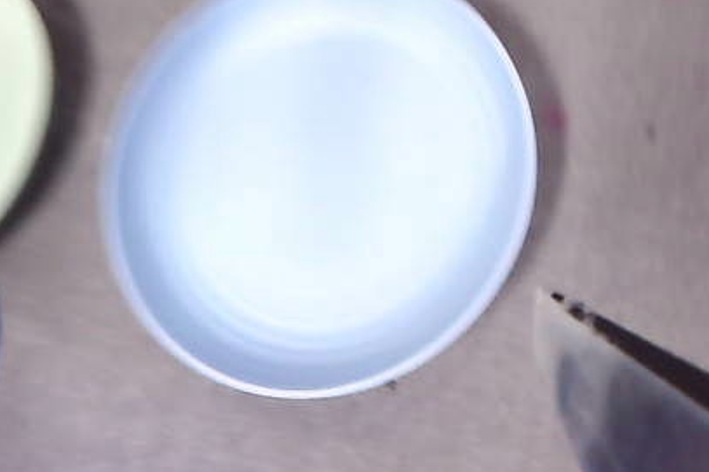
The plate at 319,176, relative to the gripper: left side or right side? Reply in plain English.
Right, as far as I can tell.
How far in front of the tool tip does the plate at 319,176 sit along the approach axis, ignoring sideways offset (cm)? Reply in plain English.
Approximately 22.6 cm.
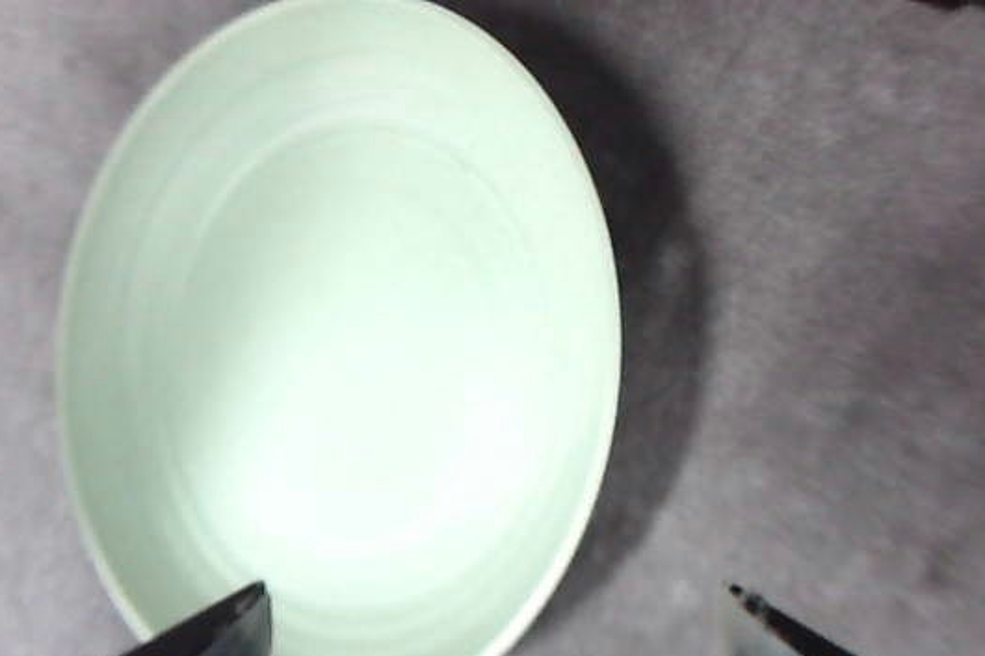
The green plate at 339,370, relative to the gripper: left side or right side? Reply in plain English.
Left, as far as I can tell.
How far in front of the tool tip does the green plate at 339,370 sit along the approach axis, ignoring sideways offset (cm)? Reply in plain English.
Approximately 13.0 cm.
